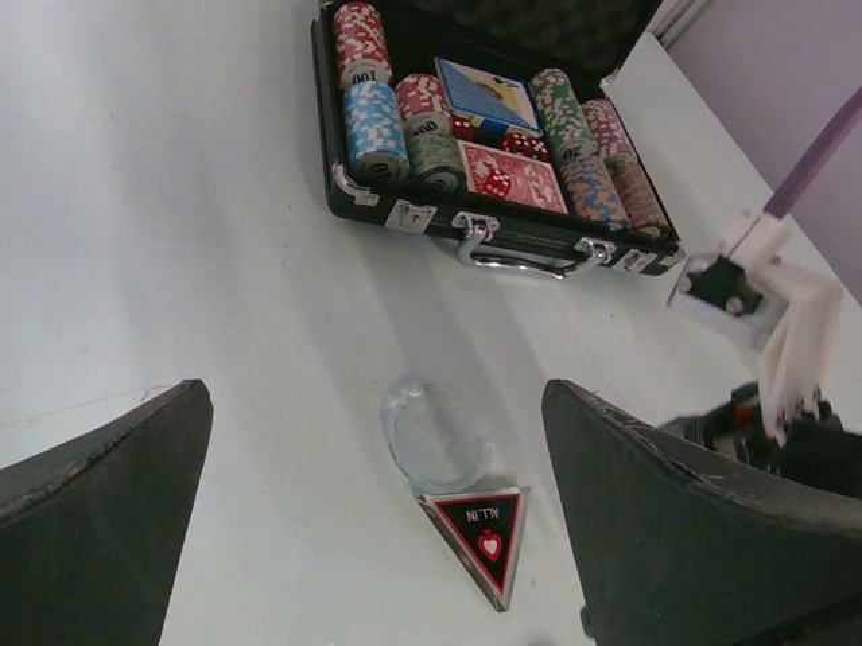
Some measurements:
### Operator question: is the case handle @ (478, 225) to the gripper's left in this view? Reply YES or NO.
NO

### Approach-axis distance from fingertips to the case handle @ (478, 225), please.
0.211 meters

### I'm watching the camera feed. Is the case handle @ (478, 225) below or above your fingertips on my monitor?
above

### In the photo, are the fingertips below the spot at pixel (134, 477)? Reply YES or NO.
NO

